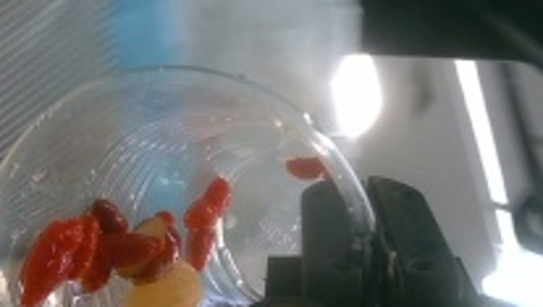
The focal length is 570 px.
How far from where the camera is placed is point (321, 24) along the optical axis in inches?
8.86

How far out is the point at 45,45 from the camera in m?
0.24

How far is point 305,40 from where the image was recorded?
221 mm

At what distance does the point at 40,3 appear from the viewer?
24.7 cm

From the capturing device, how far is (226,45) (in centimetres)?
20.6

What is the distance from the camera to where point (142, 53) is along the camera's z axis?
0.640 ft

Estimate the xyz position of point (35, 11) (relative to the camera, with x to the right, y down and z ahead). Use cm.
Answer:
(-9.8, -5.8, 24.6)

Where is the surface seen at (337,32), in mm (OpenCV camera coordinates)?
(26, -48, 229)

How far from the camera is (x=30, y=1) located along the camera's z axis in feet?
0.81

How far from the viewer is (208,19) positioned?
204 millimetres

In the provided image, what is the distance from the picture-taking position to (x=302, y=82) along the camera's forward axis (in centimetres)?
22.1
